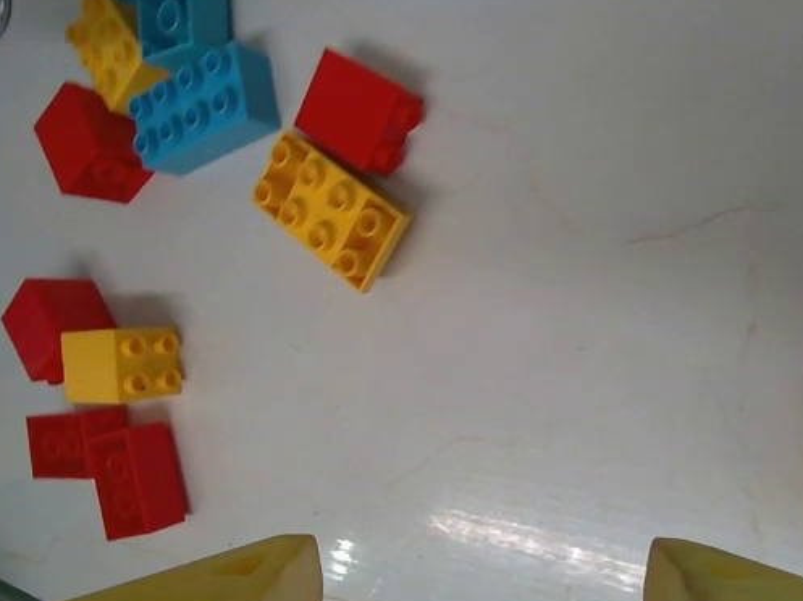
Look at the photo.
[request] Scanning sideways across the image, starting from which edge, left or right, would the studded yellow brick at pixel (102,34) turn up sooner?
[reply] Left.
[request] Would a sideways shift to the camera's right take the gripper toward or away from the red block at pixel (357,115)?
[reply] Away from.
[request] Pushing it toward the image centre, which direction does the studded yellow brick at pixel (102,34) go: left or right?
[reply] Right.
